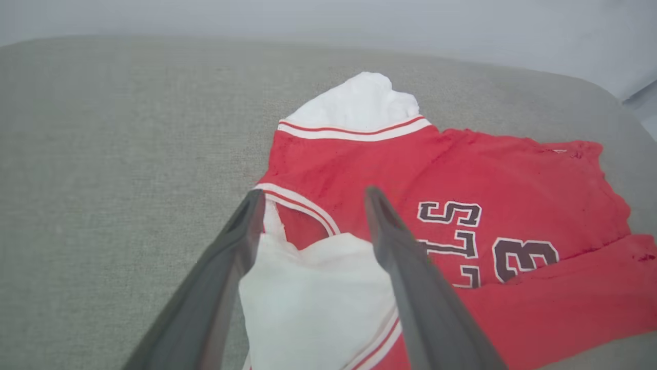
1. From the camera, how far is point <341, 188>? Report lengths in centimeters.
Its depth is about 23.5 centimeters.
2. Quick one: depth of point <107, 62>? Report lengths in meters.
Depth: 0.288 meters.
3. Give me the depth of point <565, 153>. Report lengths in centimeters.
About 32.6 centimeters from the camera.
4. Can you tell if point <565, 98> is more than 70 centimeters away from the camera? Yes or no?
No.
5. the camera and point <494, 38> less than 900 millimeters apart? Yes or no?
Yes.
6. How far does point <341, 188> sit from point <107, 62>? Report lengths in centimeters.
Somewhere around 31.4 centimeters.
